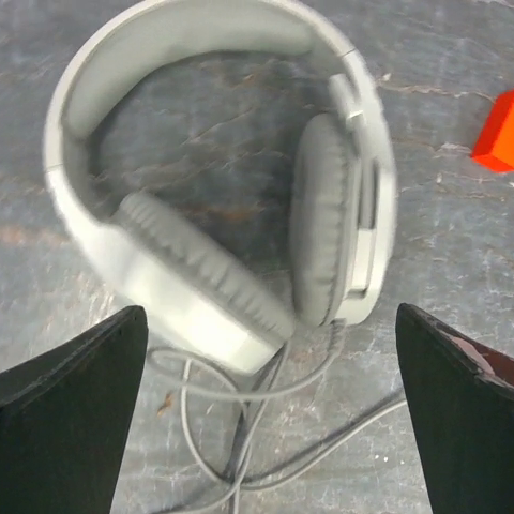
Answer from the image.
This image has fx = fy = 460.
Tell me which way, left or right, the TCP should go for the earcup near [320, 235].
Should be right.

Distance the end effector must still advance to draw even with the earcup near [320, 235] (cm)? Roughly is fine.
About 7 cm, forward only.

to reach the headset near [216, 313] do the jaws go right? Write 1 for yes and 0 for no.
0

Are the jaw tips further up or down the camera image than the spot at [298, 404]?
In the camera image, the jaw tips appear further up.

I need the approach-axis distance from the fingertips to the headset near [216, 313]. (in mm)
Around 36 mm forward.

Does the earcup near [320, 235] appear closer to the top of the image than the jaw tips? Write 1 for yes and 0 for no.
1.

